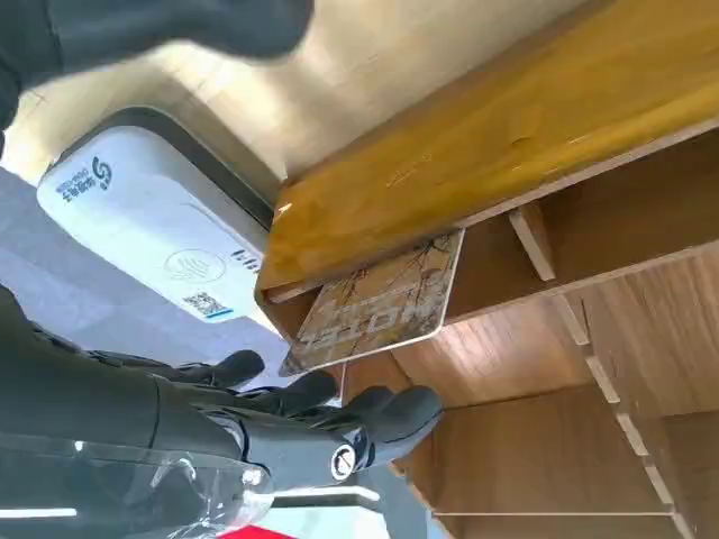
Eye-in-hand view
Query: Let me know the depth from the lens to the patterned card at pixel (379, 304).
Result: 13.4 cm
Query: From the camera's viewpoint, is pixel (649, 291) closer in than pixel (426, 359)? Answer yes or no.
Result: Yes
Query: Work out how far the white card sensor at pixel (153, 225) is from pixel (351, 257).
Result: 10.5 cm
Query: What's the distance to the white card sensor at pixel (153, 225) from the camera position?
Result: 21.2 cm
